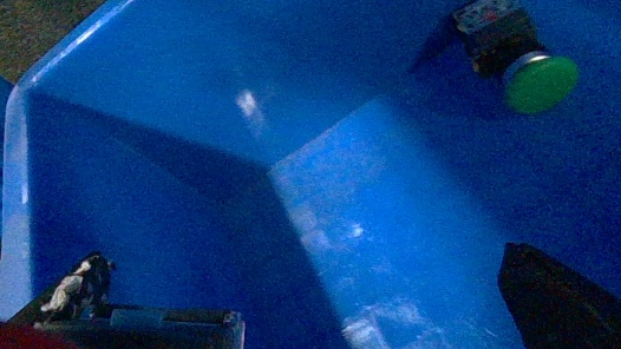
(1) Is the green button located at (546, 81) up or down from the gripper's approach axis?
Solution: down
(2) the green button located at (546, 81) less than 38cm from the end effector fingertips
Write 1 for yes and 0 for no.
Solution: 1
